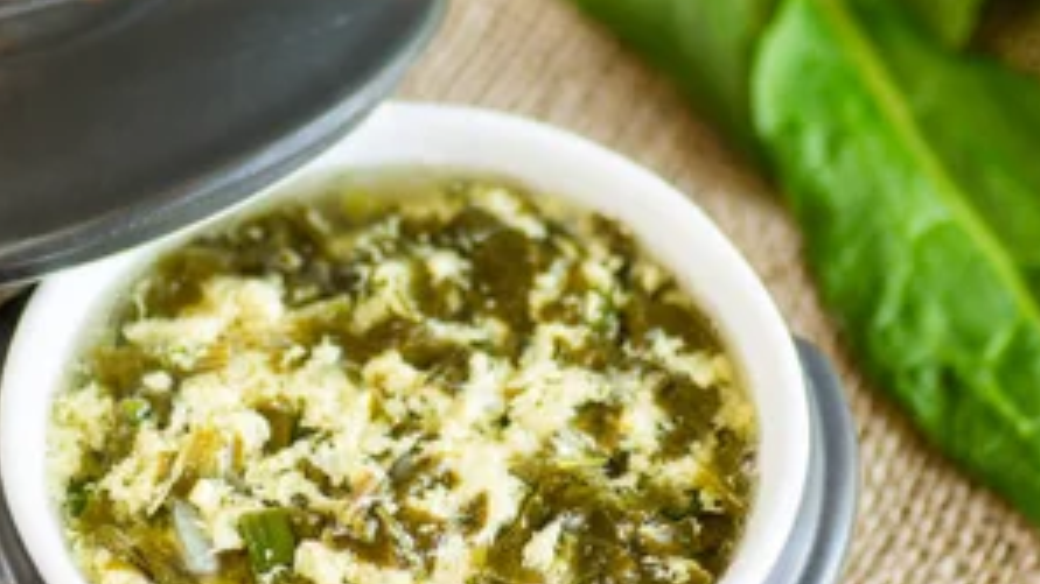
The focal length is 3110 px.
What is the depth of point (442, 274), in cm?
52.2
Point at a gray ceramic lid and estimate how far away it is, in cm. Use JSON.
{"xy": [89, 103], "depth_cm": 49.5}
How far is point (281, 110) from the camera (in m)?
0.493
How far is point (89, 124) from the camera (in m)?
0.492
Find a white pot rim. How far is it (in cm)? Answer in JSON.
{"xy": [481, 159], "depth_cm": 53.3}
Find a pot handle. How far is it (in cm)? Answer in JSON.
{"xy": [814, 519], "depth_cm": 49.0}
